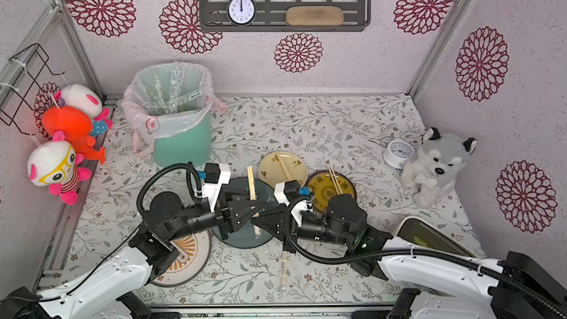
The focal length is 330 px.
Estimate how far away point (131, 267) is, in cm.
55.9
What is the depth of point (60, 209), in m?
1.005
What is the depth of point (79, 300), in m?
0.472
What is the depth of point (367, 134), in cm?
113.2
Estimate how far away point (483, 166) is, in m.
0.930
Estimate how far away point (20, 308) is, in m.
0.428
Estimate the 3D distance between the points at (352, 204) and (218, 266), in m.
0.420
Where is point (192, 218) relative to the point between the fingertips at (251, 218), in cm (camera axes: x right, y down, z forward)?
-11.8, -1.7, -6.3
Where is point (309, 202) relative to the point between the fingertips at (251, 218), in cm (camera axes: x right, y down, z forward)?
11.1, -4.8, -6.3
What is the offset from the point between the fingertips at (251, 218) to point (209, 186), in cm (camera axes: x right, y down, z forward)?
-8.3, -8.1, -7.8
